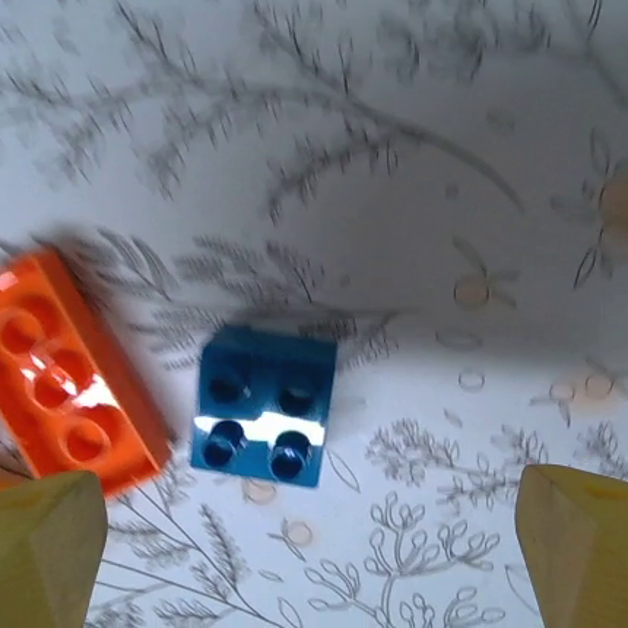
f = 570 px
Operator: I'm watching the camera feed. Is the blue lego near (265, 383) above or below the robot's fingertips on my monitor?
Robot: above
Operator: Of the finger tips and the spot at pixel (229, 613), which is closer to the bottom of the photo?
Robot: the spot at pixel (229, 613)
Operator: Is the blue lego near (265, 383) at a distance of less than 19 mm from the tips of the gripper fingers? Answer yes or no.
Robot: no
